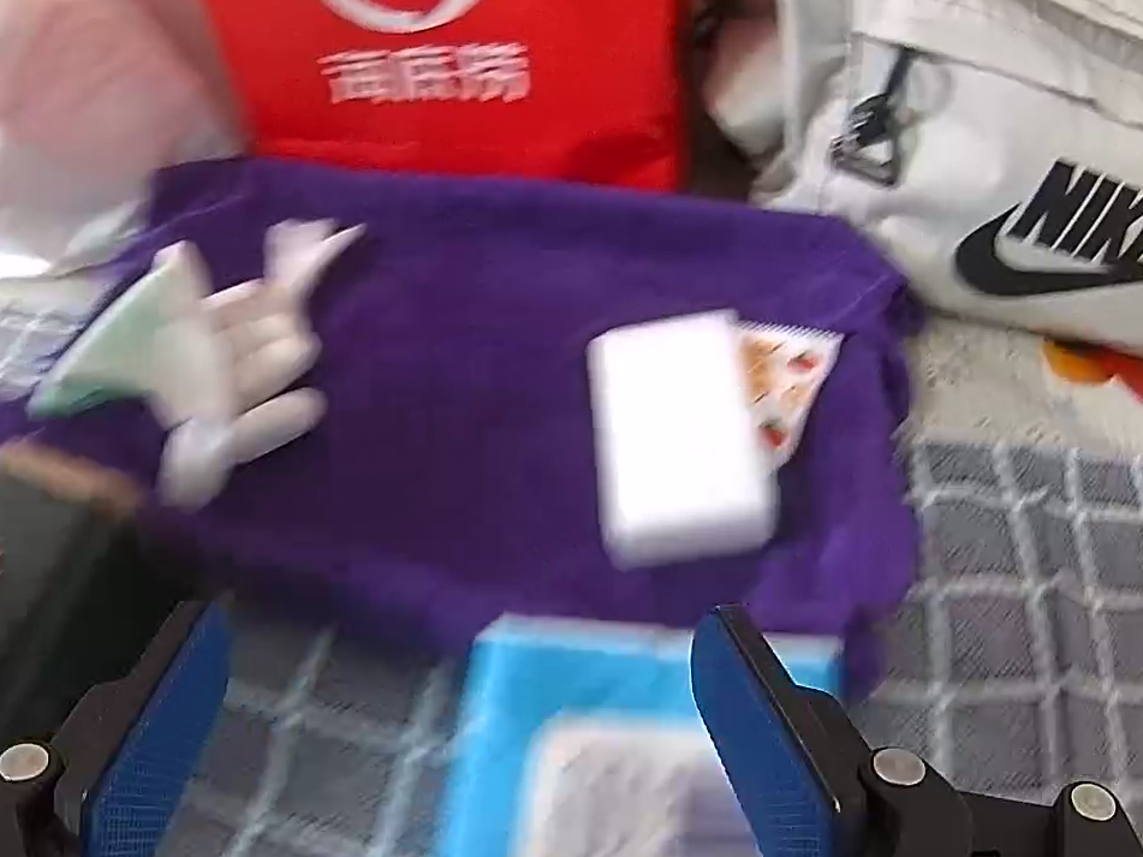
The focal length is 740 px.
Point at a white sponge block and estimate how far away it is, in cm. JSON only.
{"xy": [676, 432], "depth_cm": 22.7}
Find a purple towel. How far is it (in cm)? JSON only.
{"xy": [507, 420], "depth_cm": 28.5}
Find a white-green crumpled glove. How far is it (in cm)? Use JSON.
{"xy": [231, 347], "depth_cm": 29.2}
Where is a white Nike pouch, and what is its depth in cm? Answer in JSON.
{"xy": [1036, 143], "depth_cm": 22.0}
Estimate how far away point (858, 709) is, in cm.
19.6
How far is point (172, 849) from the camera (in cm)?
19.7
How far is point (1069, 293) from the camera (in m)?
0.249
